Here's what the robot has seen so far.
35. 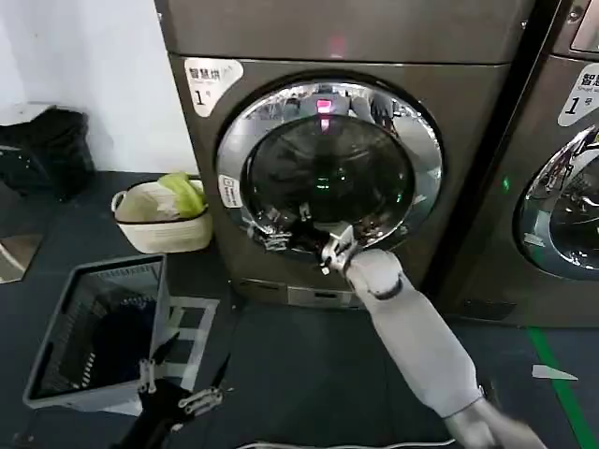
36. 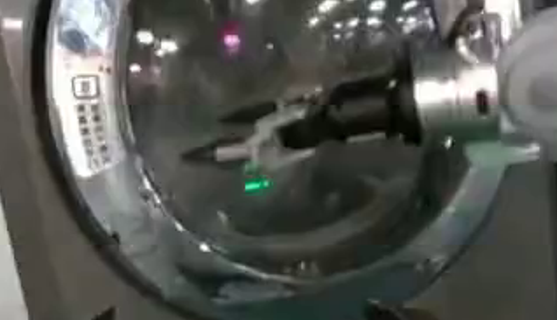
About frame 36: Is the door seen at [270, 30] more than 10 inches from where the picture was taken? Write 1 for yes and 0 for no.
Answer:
1
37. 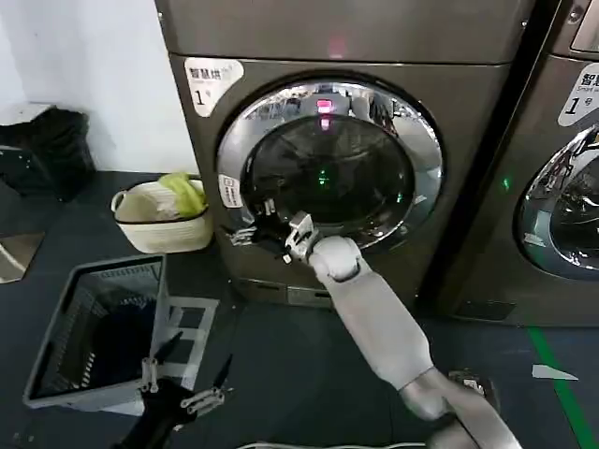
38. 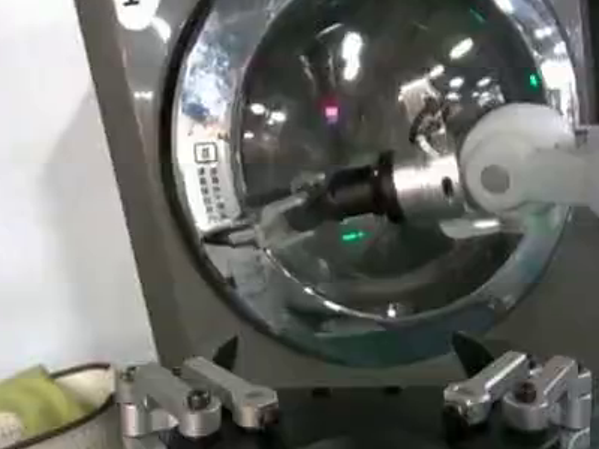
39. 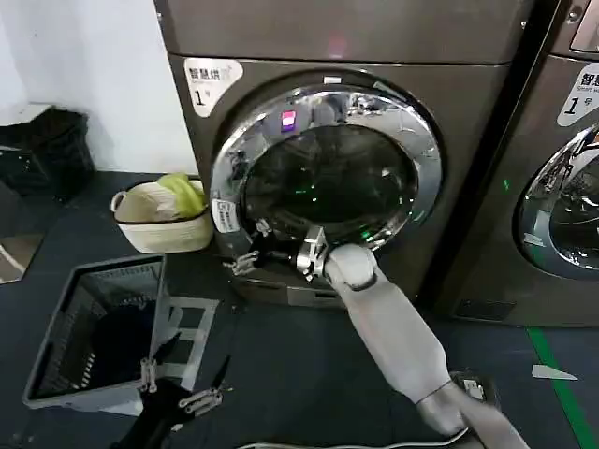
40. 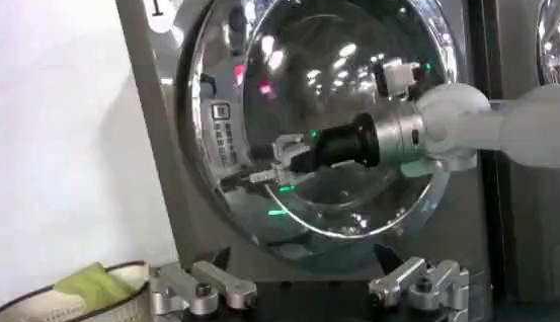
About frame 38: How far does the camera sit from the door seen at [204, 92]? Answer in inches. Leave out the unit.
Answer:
22.4
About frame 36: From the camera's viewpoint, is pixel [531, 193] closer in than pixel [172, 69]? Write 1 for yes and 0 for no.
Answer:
0
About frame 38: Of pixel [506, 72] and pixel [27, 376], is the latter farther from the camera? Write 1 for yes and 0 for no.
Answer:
1
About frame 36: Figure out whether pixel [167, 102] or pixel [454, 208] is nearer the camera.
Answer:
pixel [167, 102]
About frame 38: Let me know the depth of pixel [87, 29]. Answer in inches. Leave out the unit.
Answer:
21.8
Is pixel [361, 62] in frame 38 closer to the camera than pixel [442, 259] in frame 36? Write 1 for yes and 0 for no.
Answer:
1
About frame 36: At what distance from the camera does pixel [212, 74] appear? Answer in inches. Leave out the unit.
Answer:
23.9
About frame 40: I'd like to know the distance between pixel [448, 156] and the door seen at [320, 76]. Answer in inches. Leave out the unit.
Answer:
11.0
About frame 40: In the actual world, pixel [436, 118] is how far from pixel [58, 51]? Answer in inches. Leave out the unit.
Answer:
50.0
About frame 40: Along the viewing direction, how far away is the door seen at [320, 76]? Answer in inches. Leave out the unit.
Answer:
24.0
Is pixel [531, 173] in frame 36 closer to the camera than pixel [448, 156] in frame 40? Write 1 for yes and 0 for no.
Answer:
0
